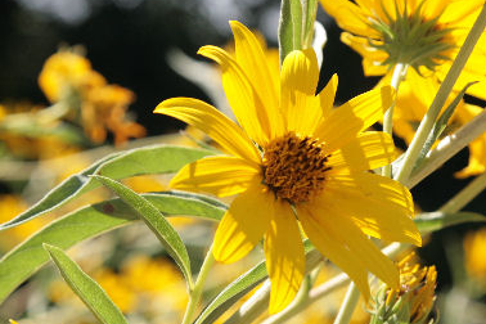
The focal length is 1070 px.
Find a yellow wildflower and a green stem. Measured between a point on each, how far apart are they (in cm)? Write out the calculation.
Yellow wildflower: at (297, 169), depth ≈ 29.4 cm
Green stem: at (454, 70), depth ≈ 26.5 cm
Gap across the image ≈ 4.7 cm
Depth gap = 29.4 − 26.5 = 2.9 cm
Straight-line distance = √(gap across the image² + depth gap²) = √(4.7² + 2.9²) = 5.5 cm
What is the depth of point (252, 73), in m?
0.291
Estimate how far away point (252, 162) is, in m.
0.299
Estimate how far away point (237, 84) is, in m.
0.286
